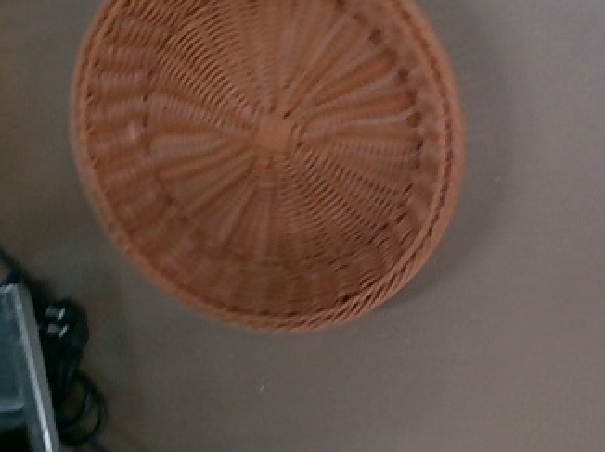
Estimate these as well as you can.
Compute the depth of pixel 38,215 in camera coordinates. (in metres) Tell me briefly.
Close to 0.662 metres.
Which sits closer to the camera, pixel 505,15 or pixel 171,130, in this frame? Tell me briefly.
That would be pixel 505,15.
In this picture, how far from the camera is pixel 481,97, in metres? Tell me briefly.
Its depth is about 0.529 metres.
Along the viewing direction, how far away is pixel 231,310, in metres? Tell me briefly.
It's about 0.584 metres away.
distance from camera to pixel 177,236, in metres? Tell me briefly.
It's 0.603 metres away.
